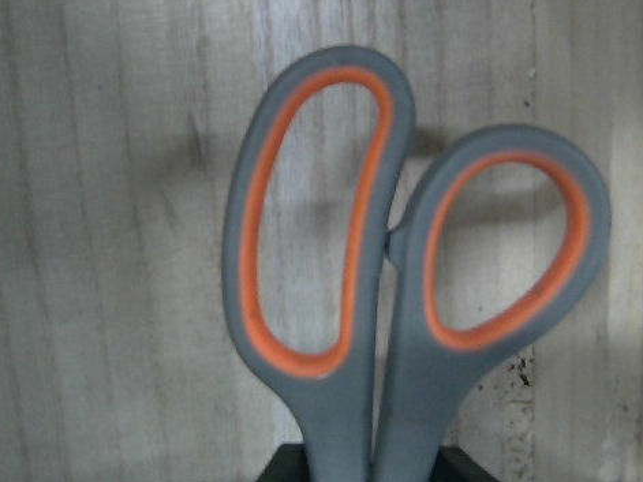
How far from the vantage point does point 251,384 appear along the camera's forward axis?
17.8cm

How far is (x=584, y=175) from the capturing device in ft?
0.425

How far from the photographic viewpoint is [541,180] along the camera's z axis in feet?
0.582

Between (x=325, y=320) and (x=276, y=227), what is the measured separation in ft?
0.097

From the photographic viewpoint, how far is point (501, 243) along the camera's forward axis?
17.9 centimetres

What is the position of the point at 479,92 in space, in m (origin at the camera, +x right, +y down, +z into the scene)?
(0.043, -0.040, 0.173)

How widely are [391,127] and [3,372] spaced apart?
12.3 cm

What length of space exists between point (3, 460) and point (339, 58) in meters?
0.141

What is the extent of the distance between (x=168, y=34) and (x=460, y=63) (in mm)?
77

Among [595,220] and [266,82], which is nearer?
[595,220]

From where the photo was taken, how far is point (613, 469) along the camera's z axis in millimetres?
152

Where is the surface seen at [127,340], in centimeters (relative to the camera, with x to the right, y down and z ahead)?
(-5.3, 2.7, 17.3)

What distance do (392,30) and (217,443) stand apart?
0.403ft

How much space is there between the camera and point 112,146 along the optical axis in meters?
0.165

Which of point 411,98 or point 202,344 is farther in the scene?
point 202,344

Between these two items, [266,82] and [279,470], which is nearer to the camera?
[279,470]

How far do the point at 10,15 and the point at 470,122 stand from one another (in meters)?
0.121

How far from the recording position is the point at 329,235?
17.4 centimetres

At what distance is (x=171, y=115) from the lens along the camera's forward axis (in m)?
0.166

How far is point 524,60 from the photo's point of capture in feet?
0.566

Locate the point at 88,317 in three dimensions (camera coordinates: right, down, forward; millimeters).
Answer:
(-63, 21, 171)
